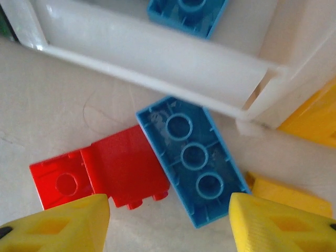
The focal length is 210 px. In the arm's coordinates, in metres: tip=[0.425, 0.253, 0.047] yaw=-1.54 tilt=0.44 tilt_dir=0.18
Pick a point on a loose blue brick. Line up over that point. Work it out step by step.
Loose blue brick: at (191, 157)
Where the gripper would land: (170, 192)
Error right in the picture ≈ 0.011 m
Error up in the picture ≈ 0.019 m
Picture right, in the arm's axes = (cos(yaw), sin(yaw)) = (cos(-1.54), sin(-1.54)) = (0.031, -1.000)
Picture up, in the arm's axes = (-sin(yaw), cos(yaw)) = (1.000, 0.031)
Move = error right · picture right + error up · picture up = 0.011 · (0.031, -1.000) + 0.019 · (1.000, 0.031) = (0.019, -0.010) m
Target = tip + move = (0.425, 0.253) + (0.019, -0.010) = (0.444, 0.243) m
Distance to move = √(0.019² + (-0.010)²) = 0.021 m
Lined up before moving (within 0.02 m)? 0.021 ≥ 0.02, so no
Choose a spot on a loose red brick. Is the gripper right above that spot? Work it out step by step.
Loose red brick: at (105, 171)
Where the gripper would land: (170, 192)
Error right in the picture ≈ -0.036 m
Error up in the picture ≈ 0.011 m
Picture right, in the arm's axes = (cos(yaw), sin(yaw)) = (cos(-1.54), sin(-1.54)) = (0.031, -1.000)
Picture up, in the arm's axes = (-sin(yaw), cos(yaw)) = (1.000, 0.031)
Move = error right · picture right + error up · picture up = -0.036 · (0.031, -1.000) + 0.011 · (1.000, 0.031) = (0.010, 0.036) m
Target = tip + move = (0.425, 0.253) + (0.010, 0.036) = (0.435, 0.289) m
Distance to move = √(0.010² + 0.036²) = 0.037 m
Lined up (within 0.02 m)? 0.037 ≥ 0.02, so no
